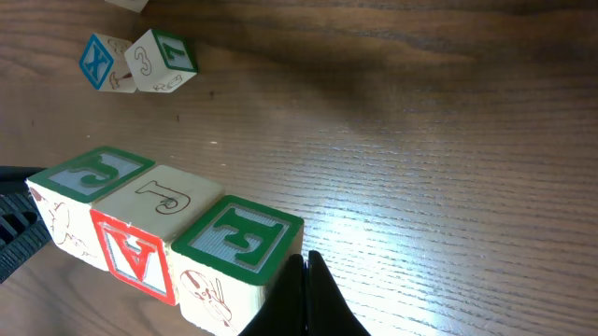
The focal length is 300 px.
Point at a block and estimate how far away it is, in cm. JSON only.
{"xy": [235, 246], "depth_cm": 8.7}
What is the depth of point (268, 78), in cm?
19.5
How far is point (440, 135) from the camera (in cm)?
16.0
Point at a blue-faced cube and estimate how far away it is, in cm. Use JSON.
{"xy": [103, 63], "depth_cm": 21.3}
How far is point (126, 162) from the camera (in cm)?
11.1
